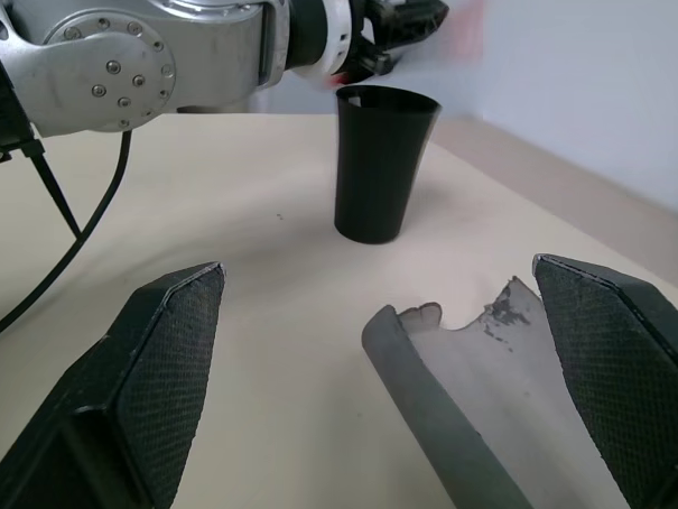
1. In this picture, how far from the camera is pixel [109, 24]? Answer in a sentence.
Measured from the camera, pixel [109, 24] is 6.6 in away.
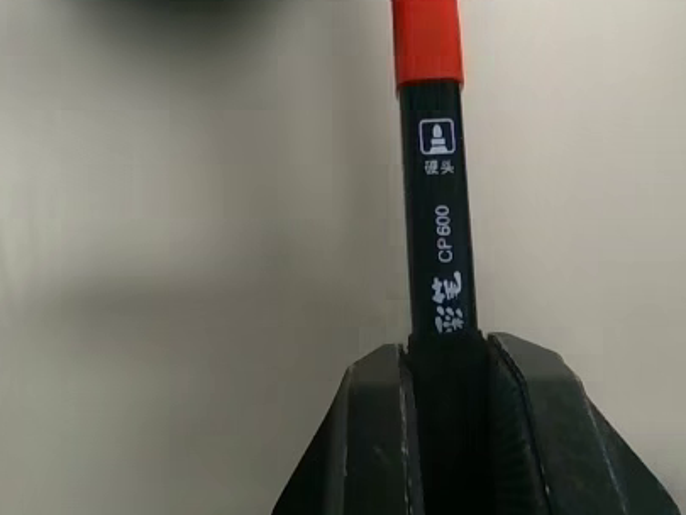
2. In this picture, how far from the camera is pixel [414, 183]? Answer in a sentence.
Measured from the camera, pixel [414, 183] is 3.7 in away.
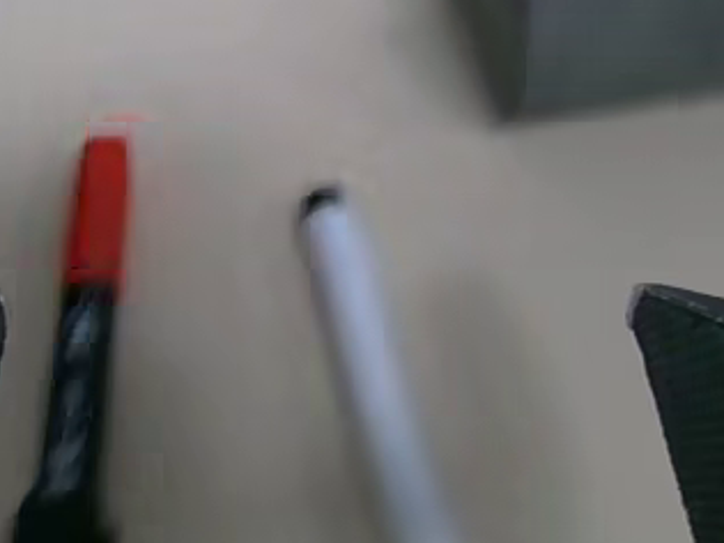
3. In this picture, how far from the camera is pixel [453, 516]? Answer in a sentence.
Measured from the camera, pixel [453, 516] is 5.2 in away.
